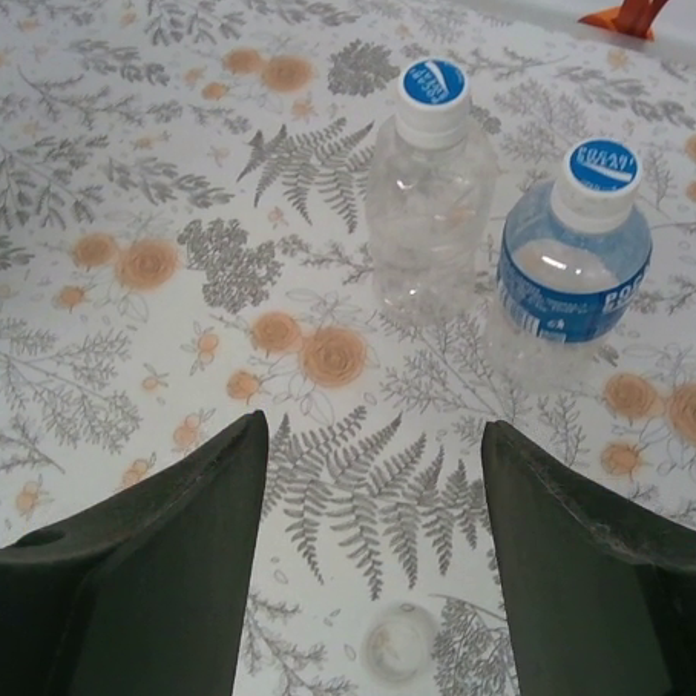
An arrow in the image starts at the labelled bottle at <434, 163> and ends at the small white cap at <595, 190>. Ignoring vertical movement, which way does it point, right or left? Right
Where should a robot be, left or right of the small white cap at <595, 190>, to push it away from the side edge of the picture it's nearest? Right
